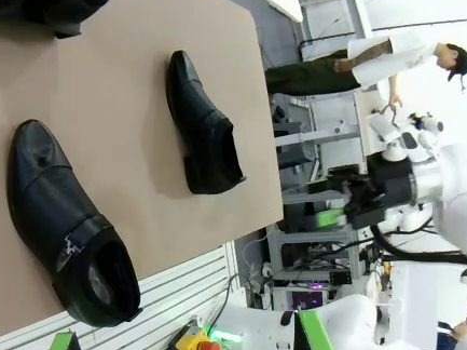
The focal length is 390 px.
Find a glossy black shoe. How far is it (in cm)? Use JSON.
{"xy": [74, 241], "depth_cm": 42.9}
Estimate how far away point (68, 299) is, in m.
0.455
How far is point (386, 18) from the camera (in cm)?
324.1
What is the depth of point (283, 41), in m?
3.736
